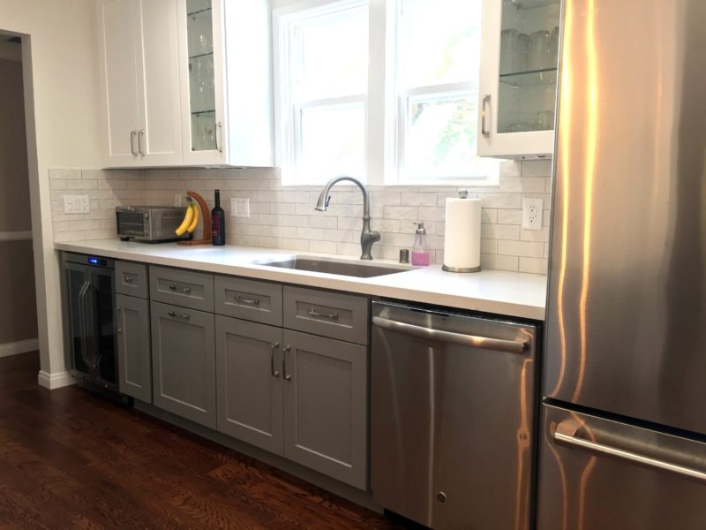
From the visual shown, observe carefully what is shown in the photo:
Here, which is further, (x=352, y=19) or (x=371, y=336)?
(x=352, y=19)

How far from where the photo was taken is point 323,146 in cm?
325

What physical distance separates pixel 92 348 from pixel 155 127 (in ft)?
4.46

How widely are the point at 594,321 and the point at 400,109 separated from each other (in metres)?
1.64

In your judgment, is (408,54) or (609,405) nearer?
(609,405)

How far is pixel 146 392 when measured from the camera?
3.20m

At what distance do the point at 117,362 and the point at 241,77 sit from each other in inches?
67.8

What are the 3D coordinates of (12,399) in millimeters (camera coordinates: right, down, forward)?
(-2011, 795, 3535)

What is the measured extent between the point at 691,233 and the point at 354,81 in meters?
2.06

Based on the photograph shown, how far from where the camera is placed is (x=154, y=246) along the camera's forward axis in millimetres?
3570

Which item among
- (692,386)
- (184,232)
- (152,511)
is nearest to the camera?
(692,386)

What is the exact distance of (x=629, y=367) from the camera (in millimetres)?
1504

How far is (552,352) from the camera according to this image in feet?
5.38

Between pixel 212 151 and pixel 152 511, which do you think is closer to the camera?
pixel 152 511

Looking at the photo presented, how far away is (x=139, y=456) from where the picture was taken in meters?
2.80

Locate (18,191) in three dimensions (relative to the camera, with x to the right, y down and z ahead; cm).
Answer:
(-250, -55, 447)

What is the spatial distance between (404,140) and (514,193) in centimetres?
66

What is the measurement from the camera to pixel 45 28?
3.55 m

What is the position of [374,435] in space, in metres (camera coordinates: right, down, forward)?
(0.08, 0.63, 2.19)

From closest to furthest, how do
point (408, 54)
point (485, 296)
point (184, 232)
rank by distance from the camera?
point (485, 296) → point (408, 54) → point (184, 232)

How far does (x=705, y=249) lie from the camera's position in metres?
1.37

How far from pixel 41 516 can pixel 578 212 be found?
2235 millimetres

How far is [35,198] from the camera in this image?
144 inches
